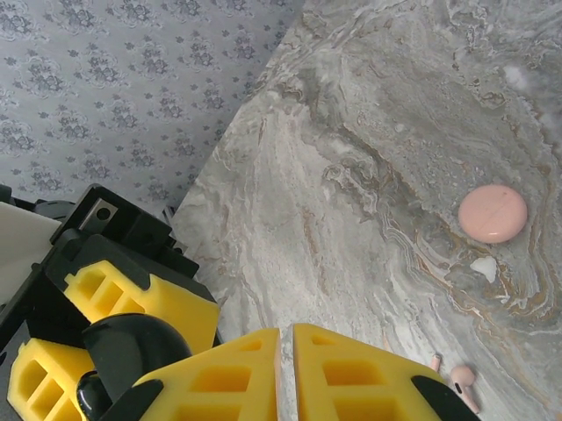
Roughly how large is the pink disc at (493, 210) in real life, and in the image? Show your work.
Physical span ≈ 4.9 cm
Edge pixels: (493, 184), (493, 243)
Span in the image = 243 - 184 = 59 px
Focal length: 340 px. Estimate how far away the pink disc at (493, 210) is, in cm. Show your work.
Distance from the camera = focal length * physical span / span in the image = 340 * 4.9 / 59 = 28.2 cm
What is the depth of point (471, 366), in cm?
26.8
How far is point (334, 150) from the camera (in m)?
0.451
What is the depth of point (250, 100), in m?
0.651
